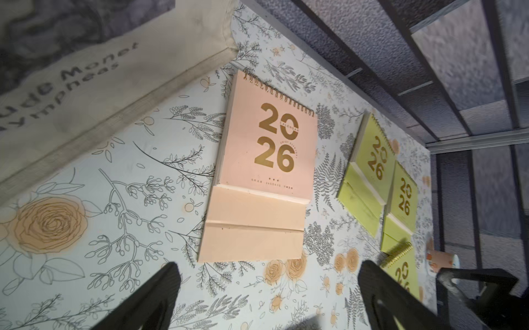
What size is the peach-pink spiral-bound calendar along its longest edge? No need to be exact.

21 cm

